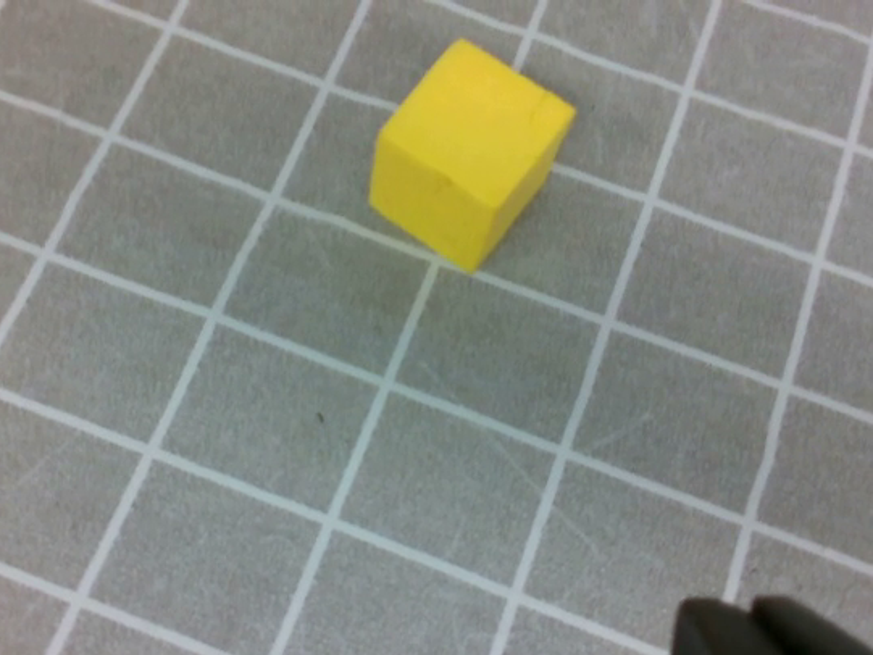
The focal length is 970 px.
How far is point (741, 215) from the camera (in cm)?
27.6
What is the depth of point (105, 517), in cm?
24.0
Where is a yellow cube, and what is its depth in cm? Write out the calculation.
Pixel: (465, 152)
Opposite edges: (411, 232), (517, 73)
Span in pixels = √((517 − 411)² + (232 − 73)²) = 191 px
Actual span ≈ 4.8 cm
Depth = focal length × actual span ÷ span in pixels = 970 × 4.8 ÷ 191 = 24.4 cm
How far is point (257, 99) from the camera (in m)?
0.280
